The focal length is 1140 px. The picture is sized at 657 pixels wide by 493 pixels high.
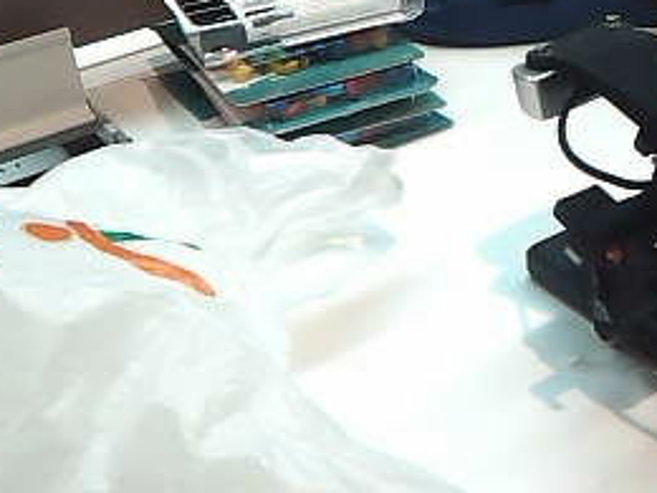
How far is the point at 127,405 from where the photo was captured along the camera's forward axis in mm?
347

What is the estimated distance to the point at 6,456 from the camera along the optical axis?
0.342 m

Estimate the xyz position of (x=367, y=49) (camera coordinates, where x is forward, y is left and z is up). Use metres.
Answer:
(0.720, -0.025, 0.125)

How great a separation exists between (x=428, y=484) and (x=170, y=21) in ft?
1.567

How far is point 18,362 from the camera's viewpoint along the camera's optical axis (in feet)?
1.140

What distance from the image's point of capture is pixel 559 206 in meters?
0.488

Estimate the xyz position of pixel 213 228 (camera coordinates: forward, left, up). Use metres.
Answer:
(0.532, 0.053, 0.008)

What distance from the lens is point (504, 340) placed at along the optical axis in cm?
54.9

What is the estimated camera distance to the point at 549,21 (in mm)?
801

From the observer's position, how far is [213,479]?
1.099 feet

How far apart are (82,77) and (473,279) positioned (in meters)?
0.363

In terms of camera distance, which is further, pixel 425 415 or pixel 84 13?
pixel 84 13

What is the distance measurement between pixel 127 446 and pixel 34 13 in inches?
19.66

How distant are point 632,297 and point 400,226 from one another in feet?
0.541

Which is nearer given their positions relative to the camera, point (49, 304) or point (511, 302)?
point (49, 304)

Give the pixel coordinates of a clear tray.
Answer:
(299, 29)

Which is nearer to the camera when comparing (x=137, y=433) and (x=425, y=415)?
(x=137, y=433)

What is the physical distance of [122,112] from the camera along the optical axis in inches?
30.09
